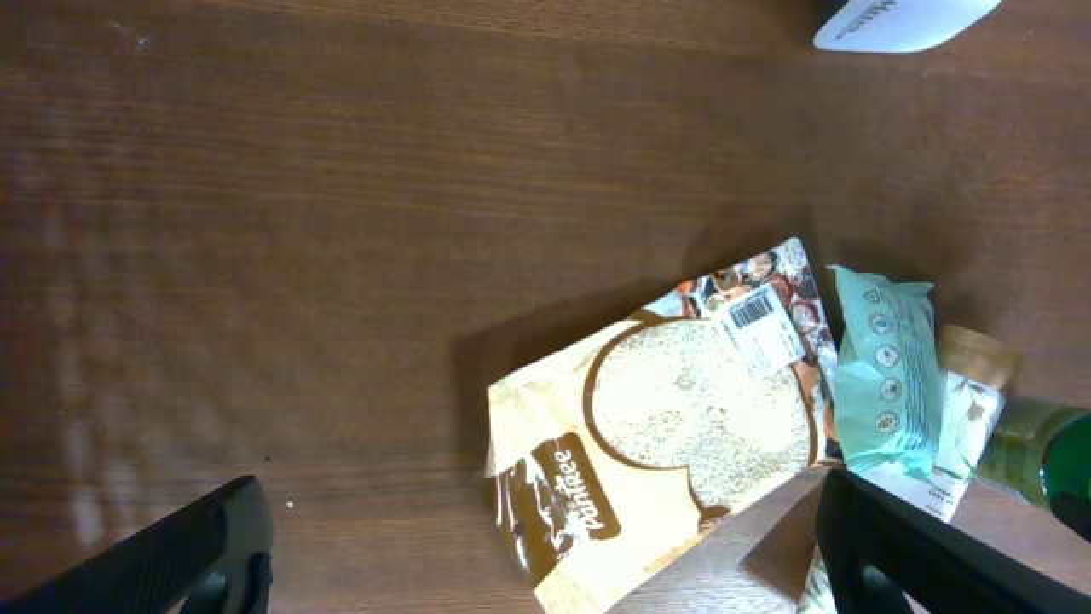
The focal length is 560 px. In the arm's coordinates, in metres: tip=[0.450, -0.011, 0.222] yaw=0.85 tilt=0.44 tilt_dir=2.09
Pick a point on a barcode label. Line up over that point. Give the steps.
Barcode label: at (756, 307)
Where the gripper would land: (484, 350)
Offset right in the picture ≈ 0.161 m
Offset up in the picture ≈ 0.028 m
Picture right, in the arm's axes = (cos(yaw), sin(yaw)) = (cos(0.85), sin(0.85)) = (0.660, 0.751)
Picture up, in the arm's axes = (-sin(yaw), cos(yaw)) = (-0.751, 0.660)
Move = offset right · picture right + offset up · picture up = 0.161 · (0.660, 0.751) + 0.028 · (-0.751, 0.660) = (0.085, 0.139) m
New position = tip + move = (0.450, -0.011) + (0.085, 0.139) = (0.535, 0.128) m
Length of the move = √(0.085² + 0.139²) = 0.163 m
Already lined up (within 0.02 m)? 0.163 ≥ 0.02, so no
